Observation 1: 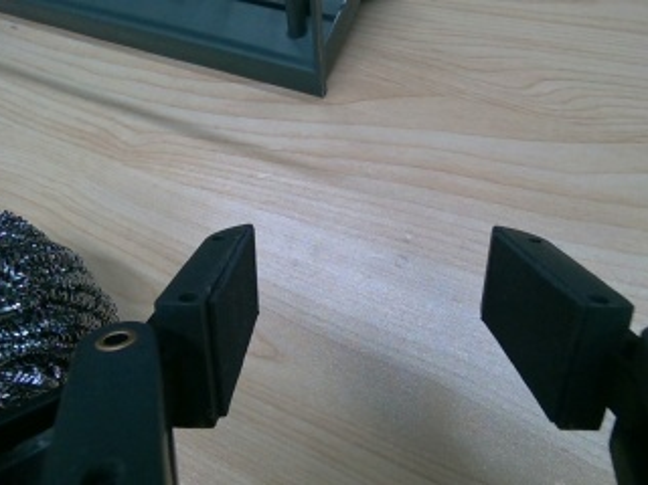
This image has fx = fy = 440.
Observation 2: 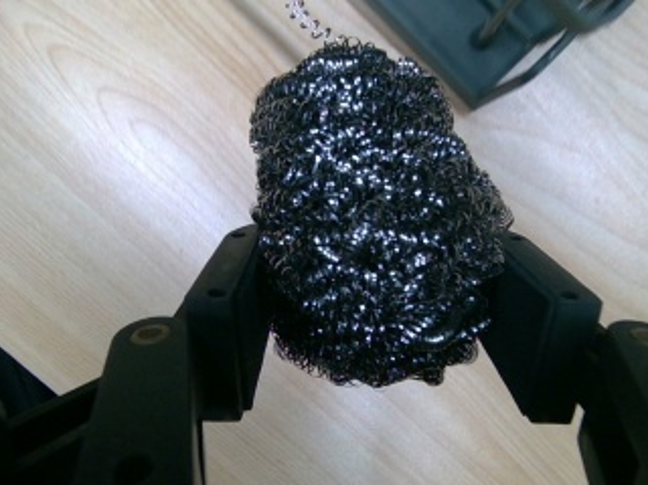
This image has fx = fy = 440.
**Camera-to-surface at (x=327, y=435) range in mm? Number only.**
226

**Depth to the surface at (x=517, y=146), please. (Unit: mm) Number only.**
200

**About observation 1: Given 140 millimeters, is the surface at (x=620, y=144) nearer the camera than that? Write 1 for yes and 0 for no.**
0

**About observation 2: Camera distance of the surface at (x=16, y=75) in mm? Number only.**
213

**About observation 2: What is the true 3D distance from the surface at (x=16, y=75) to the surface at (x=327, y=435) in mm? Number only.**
233

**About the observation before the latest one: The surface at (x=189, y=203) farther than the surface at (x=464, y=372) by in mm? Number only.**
45

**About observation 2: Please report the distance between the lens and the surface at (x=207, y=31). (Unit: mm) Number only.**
203

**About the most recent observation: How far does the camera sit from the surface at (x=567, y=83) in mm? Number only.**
195

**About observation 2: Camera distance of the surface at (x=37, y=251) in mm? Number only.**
225

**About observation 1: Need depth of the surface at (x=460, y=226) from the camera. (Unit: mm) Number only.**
158

